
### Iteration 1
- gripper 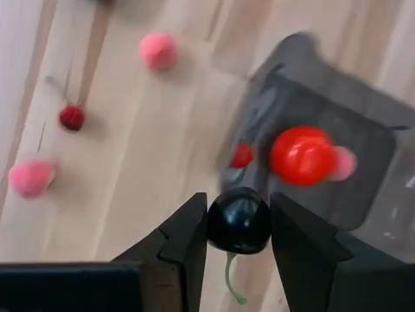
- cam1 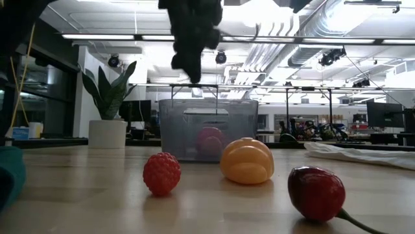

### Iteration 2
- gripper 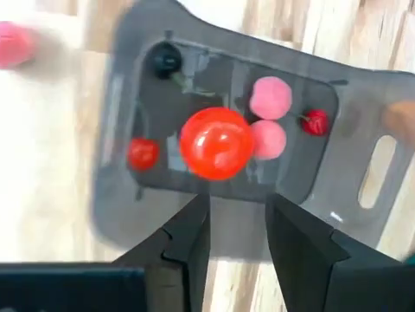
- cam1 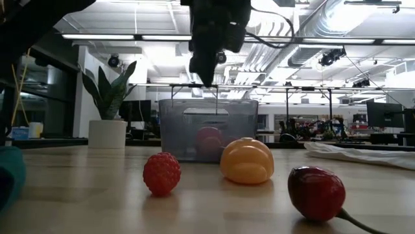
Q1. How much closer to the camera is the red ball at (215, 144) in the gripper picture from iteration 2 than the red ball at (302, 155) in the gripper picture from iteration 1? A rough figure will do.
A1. 4cm

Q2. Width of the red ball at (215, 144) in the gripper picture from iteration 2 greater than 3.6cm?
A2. yes

